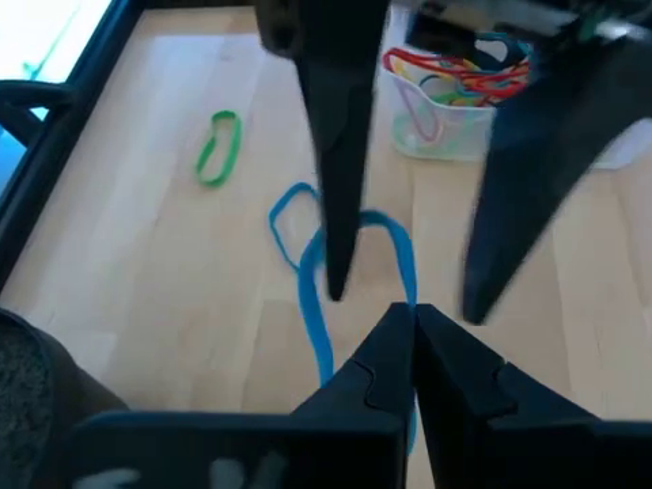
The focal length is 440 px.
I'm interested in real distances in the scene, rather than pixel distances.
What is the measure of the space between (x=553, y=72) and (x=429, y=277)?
18.1 centimetres

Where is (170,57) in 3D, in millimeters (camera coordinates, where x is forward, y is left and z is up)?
(431, 148, 178)

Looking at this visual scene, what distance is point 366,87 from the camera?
0.101m

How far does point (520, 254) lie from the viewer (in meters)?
0.110

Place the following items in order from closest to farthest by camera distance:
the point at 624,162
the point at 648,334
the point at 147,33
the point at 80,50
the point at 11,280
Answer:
the point at 648,334
the point at 624,162
the point at 11,280
the point at 80,50
the point at 147,33

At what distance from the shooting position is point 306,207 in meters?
0.323

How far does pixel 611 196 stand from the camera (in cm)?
28.7

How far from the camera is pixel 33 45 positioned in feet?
6.816

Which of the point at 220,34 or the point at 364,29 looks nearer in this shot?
the point at 364,29

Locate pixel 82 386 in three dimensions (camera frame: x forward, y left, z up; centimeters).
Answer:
(20.3, 10.9, -6.4)

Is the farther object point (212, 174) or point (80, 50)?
point (80, 50)

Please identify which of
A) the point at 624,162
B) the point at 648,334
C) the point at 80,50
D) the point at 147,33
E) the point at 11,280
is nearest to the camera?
the point at 648,334

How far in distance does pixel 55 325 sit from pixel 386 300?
224 millimetres

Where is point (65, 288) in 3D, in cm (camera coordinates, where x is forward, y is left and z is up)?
(32.1, 18.2, -3.1)

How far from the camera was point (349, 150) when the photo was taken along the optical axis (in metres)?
0.104

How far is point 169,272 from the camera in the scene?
314 mm

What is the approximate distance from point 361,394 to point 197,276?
0.865 ft

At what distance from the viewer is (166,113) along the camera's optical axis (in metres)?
0.393

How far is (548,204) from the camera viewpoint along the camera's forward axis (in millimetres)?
107

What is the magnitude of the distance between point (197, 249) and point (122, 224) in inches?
2.65

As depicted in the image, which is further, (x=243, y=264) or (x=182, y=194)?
(x=182, y=194)

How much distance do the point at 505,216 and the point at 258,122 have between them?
0.964 feet

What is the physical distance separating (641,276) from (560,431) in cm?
28.2
